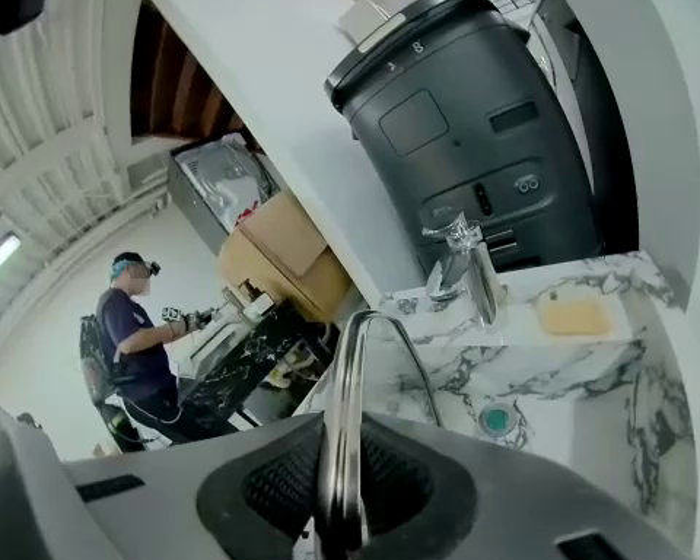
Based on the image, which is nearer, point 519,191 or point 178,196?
point 519,191

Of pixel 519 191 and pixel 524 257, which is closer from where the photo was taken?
pixel 519 191

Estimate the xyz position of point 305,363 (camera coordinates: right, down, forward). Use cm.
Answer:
(-27.2, 51.0, 126.3)

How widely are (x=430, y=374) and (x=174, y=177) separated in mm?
1961

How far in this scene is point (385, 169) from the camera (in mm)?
634

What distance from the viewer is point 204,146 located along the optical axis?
1.324 m

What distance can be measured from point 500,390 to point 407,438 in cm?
32.9

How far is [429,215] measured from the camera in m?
0.625

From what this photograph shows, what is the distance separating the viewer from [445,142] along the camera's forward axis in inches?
19.16

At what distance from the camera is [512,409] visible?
10.44 inches

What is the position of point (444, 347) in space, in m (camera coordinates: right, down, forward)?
(0.142, 0.100, 0.307)

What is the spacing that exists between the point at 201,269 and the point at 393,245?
2.931 meters

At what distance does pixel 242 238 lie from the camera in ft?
2.244

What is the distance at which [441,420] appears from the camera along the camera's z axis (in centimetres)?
31.6

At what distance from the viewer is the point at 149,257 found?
2.358 meters

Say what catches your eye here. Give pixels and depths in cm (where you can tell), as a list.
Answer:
- yellow sponge (575, 314)
- dark grey appliance (486, 117)
- faucet (467, 258)
- green drain (495, 419): 26.9 cm

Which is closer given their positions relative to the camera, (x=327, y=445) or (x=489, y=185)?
(x=327, y=445)

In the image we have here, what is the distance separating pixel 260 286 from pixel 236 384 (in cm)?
40.1
